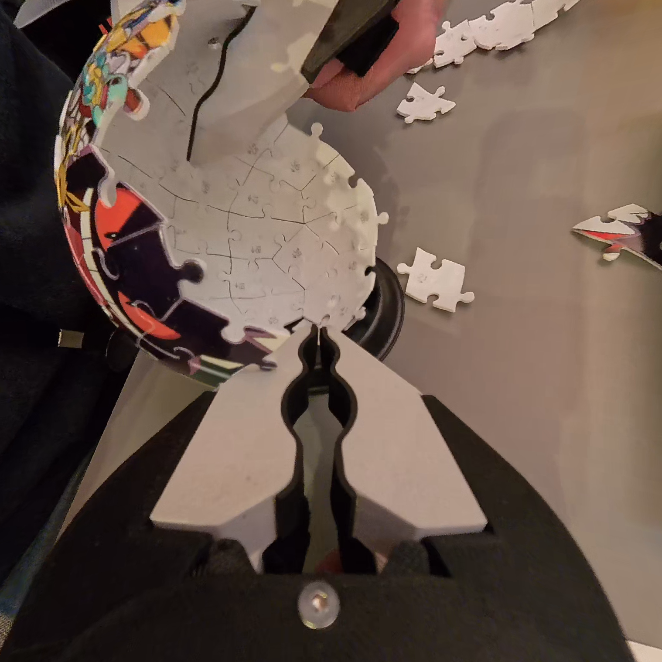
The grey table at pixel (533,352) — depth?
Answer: 6.0 in
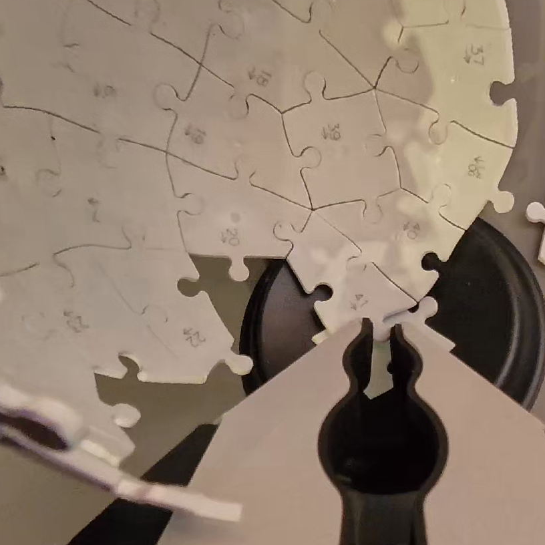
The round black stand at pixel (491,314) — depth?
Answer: 5.5 in
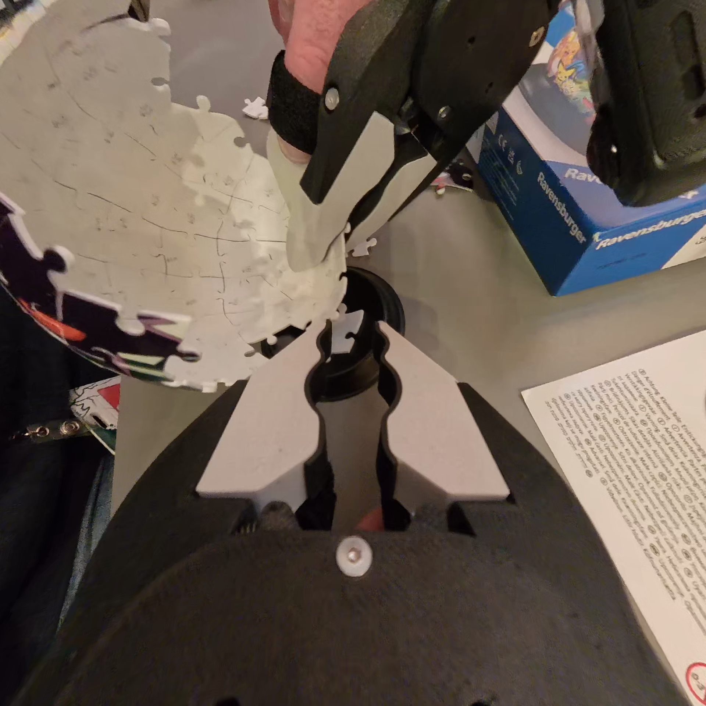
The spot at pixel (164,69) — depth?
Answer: 4.6 in
